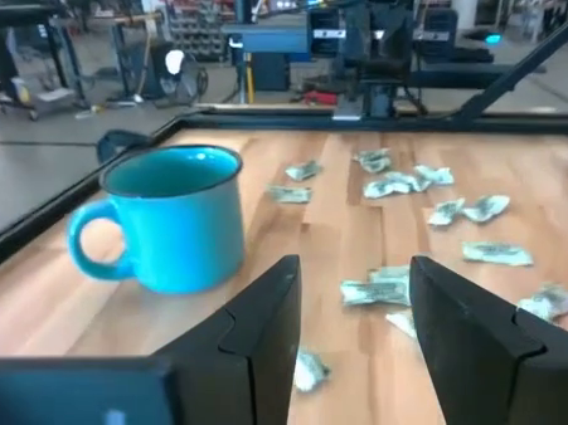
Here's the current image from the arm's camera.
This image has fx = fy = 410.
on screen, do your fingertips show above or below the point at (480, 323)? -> above
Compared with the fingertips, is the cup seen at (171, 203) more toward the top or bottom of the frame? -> top
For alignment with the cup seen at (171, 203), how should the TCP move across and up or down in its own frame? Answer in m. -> left 0.118 m, then down 0.046 m
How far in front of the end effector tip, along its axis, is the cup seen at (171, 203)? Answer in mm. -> 180 mm
